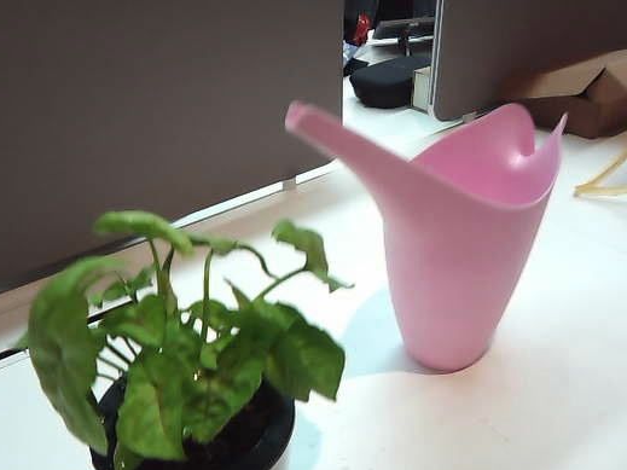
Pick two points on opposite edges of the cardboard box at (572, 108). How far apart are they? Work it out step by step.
True size ≈ 11.7 cm
Endpoints: (562, 67), (579, 134)
Apparent size = √((579 − 562)² + (134 − 67)²) = 69 px
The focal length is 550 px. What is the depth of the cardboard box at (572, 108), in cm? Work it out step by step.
Distance from the camera = focal length × true size ÷ apparent size = 550 × 11.7 ÷ 69 = 93.3 cm
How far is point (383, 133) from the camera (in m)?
1.04
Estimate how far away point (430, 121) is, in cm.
106.6
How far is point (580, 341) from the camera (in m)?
0.55
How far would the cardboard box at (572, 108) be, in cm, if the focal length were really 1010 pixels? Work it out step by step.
Distance from the camera = focal length × true size ÷ apparent size = 1010 × 11.7 ÷ 69 = 171.3 cm
